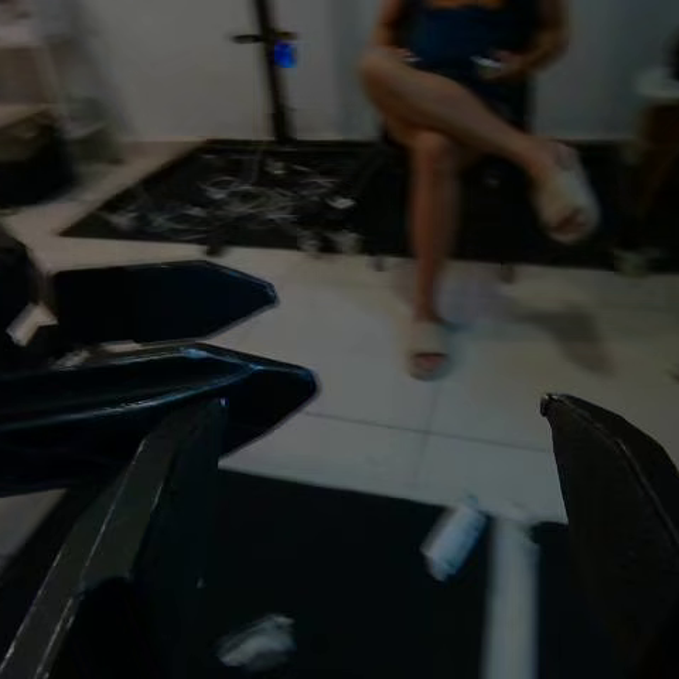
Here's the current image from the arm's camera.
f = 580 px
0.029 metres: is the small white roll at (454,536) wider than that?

yep

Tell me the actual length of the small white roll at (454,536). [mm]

144 millimetres

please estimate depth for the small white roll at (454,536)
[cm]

95.2 centimetres

